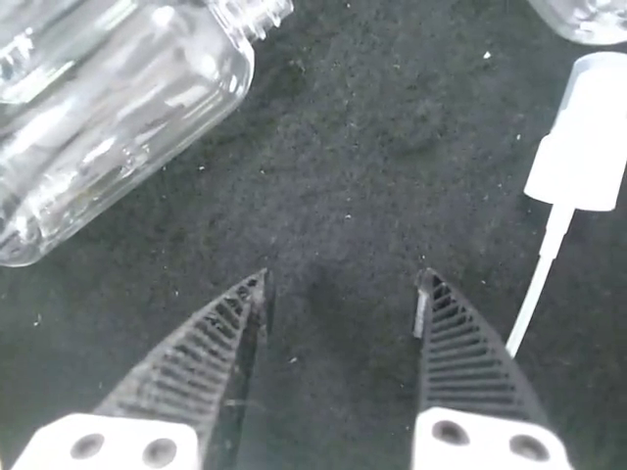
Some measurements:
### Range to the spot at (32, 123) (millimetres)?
143 mm, roughly.

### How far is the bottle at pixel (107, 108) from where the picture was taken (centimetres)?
14.1 cm or so.

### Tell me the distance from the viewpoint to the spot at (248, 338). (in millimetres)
It's about 111 mm away.

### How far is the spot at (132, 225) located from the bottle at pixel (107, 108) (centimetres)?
I'd say 3.8 cm.

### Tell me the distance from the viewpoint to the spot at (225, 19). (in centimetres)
Maybe 13.6 cm.

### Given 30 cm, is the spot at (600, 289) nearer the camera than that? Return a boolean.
true

